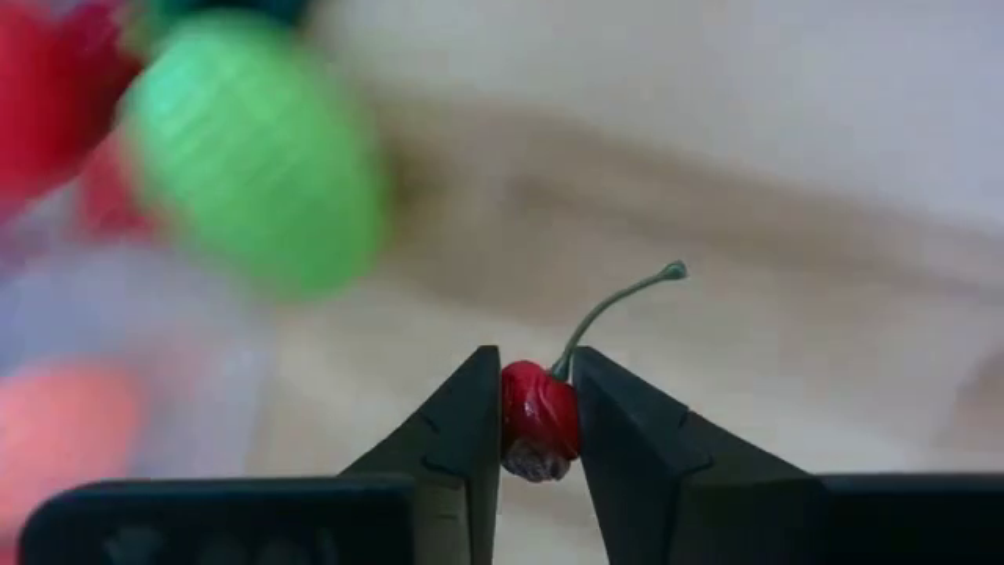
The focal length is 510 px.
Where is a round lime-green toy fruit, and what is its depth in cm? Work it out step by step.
Location: (262, 190)
Edge pixels: (156, 59), (368, 262)
Size in pixels = √((368 − 156)² + (262 − 59)²) = 294 px
True size ≈ 6.3 cm
Distance from the camera = focal length × true size ÷ size in pixels = 510 × 6.3 ÷ 294 = 10.9 cm
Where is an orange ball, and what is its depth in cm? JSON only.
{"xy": [74, 386], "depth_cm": 20.9}
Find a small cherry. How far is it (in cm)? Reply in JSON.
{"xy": [538, 393], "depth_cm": 9.5}
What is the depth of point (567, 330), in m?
0.143
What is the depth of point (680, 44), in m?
0.114
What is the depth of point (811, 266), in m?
0.121
